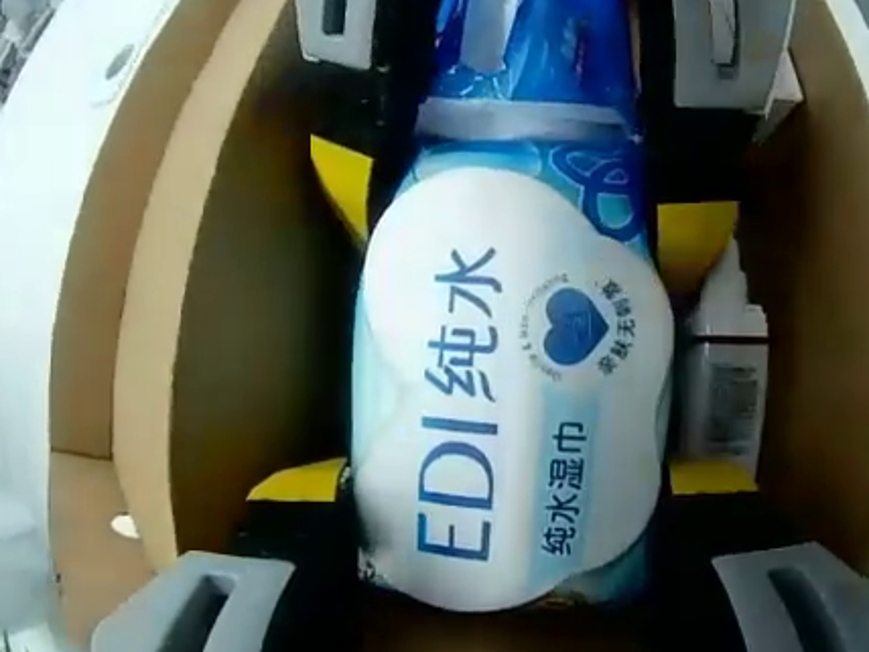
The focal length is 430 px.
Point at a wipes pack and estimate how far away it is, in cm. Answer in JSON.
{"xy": [510, 362], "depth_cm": 9.0}
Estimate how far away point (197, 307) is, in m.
0.078
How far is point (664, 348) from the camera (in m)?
0.090
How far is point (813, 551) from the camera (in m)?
0.048
